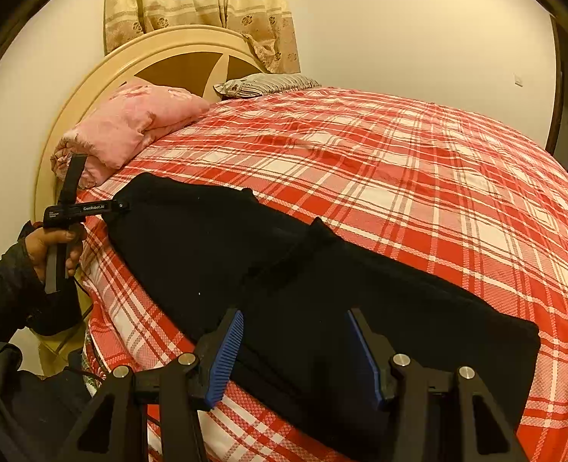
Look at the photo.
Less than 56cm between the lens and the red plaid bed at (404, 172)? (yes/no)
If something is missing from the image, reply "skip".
yes
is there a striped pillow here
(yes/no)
yes
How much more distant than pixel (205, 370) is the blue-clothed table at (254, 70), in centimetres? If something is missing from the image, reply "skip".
skip
